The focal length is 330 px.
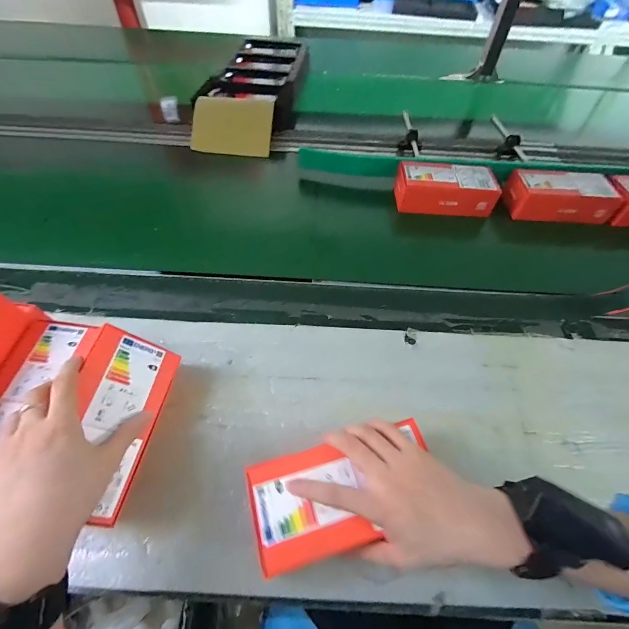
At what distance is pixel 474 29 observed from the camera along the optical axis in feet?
4.841

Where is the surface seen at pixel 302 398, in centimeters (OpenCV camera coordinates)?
(-1.6, 10.8, 41.8)

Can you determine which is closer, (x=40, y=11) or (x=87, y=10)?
(x=40, y=11)

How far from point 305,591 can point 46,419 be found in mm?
283

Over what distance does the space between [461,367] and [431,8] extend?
89.20 inches

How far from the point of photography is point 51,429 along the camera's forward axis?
0.272m

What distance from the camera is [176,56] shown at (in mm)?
1794

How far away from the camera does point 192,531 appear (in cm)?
33.6

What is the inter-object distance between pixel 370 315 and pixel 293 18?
6.267 ft

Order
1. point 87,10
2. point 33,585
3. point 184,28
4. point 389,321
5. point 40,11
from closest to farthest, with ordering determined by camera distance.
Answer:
point 33,585 → point 389,321 → point 40,11 → point 87,10 → point 184,28

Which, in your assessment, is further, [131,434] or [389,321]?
[389,321]

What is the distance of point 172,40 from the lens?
68.74 inches

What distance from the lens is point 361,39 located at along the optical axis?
169.9cm

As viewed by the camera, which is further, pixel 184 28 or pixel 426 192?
pixel 184 28

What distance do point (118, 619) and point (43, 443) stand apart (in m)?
0.486

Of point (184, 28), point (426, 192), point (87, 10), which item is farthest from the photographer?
point (184, 28)

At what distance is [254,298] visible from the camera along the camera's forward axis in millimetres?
500

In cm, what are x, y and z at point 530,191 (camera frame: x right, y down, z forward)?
(41.0, -23.2, 62.6)

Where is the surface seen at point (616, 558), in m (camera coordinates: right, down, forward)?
(0.200, 0.162, 0.214)

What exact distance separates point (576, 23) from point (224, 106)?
1.889 meters

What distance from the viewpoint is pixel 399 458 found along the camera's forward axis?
30.0 centimetres

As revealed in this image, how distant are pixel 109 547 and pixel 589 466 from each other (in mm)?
531

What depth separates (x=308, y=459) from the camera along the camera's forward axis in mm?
329
